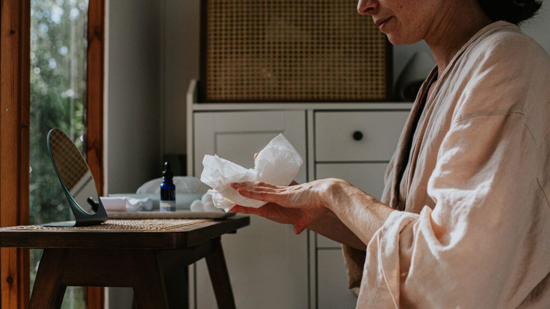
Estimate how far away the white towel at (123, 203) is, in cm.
158.0
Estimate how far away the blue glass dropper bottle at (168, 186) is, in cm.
158.0
